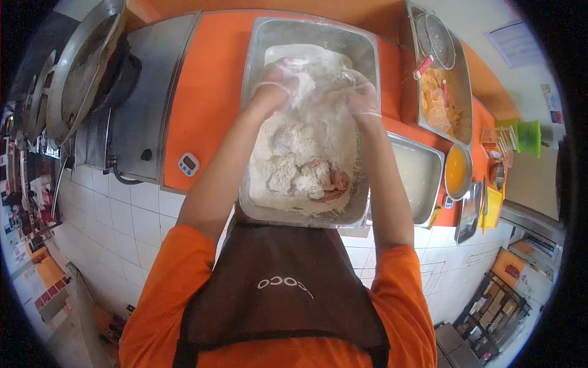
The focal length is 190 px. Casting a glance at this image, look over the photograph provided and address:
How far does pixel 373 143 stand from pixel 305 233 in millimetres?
241

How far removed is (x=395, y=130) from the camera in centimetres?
56.2

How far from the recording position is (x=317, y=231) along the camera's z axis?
42.4 centimetres

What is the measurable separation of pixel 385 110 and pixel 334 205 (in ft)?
1.278

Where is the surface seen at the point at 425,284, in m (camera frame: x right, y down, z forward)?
(2.112, 1.504, 1.891)

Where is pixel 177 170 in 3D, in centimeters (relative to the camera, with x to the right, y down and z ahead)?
(-33.7, -4.0, 53.2)

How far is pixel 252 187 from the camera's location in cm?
50.2

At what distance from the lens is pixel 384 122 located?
1.885ft

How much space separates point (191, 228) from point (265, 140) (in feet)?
1.051

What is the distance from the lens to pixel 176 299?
17.2cm

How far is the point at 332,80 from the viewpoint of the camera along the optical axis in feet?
1.139

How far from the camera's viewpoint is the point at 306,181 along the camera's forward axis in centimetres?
48.6

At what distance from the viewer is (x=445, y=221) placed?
0.620 metres

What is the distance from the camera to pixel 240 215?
0.426 metres

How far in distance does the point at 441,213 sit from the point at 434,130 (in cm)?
42.9

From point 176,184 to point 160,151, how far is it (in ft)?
0.415

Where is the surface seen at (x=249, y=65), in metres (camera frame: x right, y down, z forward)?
(-0.077, -0.269, 0.366)
